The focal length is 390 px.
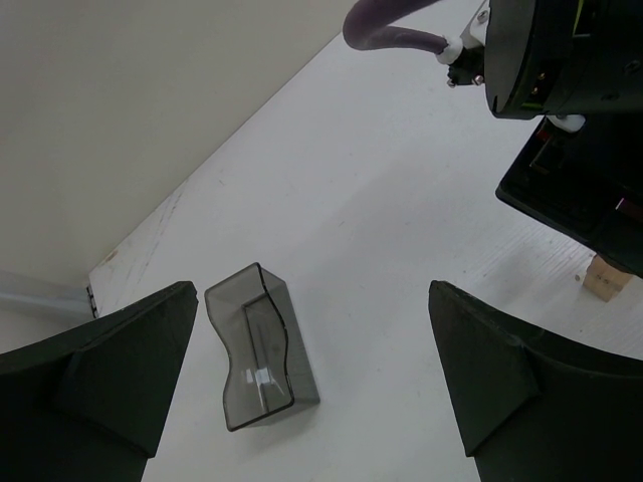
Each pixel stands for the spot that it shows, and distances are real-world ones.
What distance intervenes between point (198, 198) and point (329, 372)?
352 millimetres

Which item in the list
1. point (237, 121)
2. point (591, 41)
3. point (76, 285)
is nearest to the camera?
point (591, 41)

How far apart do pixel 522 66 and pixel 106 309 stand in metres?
0.680

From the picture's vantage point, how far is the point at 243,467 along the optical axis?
1.413 ft

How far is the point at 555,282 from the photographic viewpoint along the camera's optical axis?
1.180 feet

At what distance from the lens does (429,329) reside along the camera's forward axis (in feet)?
1.297

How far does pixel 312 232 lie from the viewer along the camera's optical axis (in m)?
0.500

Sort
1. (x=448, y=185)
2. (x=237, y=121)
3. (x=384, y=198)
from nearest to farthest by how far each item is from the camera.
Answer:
(x=448, y=185)
(x=384, y=198)
(x=237, y=121)

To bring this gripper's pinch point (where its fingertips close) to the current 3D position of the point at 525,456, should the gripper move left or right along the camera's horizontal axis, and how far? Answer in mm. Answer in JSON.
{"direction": "right", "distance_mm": 47}

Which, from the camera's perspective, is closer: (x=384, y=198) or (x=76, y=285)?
(x=384, y=198)

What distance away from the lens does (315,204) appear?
51.4cm

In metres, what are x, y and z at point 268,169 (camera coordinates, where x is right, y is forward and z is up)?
(-0.081, 0.573, 0.113)

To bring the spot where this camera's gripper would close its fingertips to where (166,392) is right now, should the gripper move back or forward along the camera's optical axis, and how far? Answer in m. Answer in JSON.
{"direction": "back", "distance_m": 0.025}

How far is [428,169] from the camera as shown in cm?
45.8

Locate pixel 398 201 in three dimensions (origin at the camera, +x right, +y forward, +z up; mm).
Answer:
(87, 461, 53)

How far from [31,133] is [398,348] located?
0.505 m

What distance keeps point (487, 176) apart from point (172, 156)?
453mm

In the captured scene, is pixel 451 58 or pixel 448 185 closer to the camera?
pixel 451 58

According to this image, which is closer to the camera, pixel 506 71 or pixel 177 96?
pixel 506 71

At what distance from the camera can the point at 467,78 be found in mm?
196

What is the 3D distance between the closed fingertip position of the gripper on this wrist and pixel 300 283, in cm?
33.4

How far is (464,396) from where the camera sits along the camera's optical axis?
0.369ft

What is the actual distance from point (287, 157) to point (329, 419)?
1.150 ft

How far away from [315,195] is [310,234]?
0.055 metres

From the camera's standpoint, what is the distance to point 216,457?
450 millimetres

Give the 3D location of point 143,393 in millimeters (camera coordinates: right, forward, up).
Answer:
(-51, 109, -41)

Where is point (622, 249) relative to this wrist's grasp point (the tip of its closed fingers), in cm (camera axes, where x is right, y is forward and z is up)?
(14.9, 3.7, 1.5)
